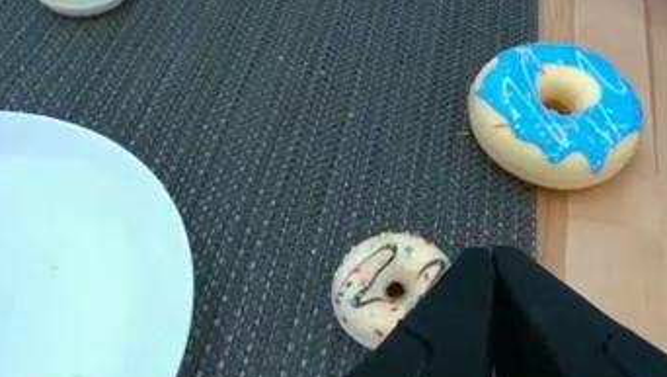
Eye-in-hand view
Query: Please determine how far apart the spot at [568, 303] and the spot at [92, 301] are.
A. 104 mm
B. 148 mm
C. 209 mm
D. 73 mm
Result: C.
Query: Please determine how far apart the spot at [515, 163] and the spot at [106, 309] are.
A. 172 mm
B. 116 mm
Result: A.
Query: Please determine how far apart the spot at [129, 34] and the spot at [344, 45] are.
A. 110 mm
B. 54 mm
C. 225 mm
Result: A.
